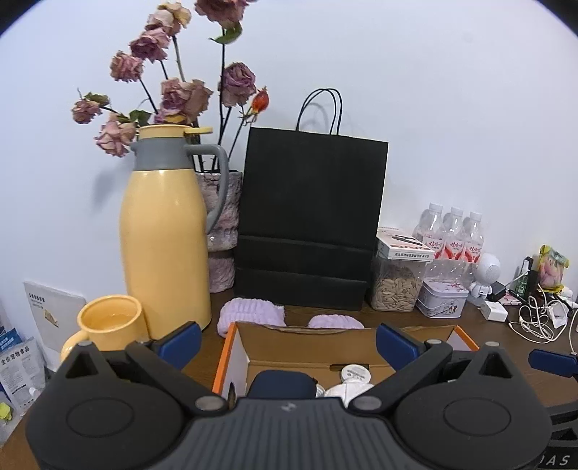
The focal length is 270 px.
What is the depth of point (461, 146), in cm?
50.0
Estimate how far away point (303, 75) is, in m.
0.47
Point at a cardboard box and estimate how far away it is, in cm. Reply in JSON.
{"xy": [253, 348], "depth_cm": 33.6}
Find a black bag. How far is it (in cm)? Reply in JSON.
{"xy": [311, 189], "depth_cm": 45.5}
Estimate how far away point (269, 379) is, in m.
0.26
